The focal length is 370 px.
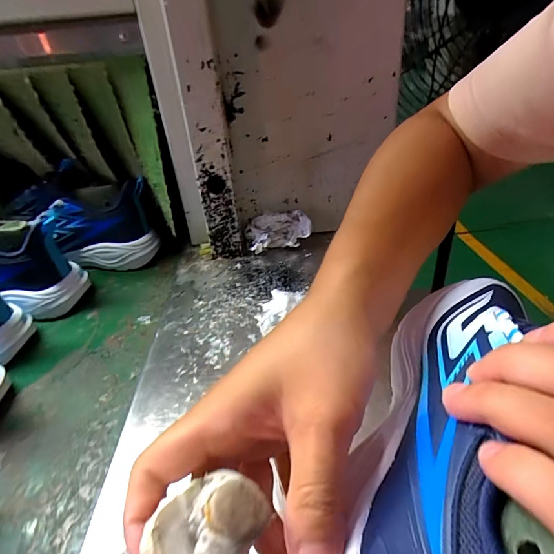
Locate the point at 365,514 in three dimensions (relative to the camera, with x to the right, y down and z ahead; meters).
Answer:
(0.035, 0.093, 0.146)

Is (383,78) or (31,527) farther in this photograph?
(383,78)

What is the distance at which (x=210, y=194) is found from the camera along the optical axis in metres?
0.433

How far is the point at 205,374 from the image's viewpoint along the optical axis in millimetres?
312

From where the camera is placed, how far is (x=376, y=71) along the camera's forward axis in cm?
41.0

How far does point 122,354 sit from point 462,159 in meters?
0.361

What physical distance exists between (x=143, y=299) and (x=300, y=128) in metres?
0.278

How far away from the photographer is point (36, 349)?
0.407m

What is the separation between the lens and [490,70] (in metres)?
0.277

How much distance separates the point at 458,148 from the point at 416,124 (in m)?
0.039

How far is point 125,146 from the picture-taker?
1.516ft

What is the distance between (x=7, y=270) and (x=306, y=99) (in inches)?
15.06

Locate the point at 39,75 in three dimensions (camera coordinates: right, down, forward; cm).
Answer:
(-24.9, -21.1, 39.6)

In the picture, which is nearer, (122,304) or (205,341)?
(205,341)

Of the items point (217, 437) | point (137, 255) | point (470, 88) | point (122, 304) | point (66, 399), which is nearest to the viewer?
point (217, 437)

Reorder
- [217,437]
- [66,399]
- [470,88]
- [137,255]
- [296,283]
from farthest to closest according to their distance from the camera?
[137,255] > [296,283] > [66,399] > [470,88] > [217,437]

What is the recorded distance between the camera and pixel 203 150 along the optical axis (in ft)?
1.330

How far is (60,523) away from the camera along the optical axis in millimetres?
252

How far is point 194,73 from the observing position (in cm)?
36.1

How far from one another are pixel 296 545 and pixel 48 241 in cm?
41.0

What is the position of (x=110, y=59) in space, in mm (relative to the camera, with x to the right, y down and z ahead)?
(-174, -227, 392)

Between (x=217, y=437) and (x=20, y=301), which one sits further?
(x=20, y=301)

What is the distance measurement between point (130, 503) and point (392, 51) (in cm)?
45.4
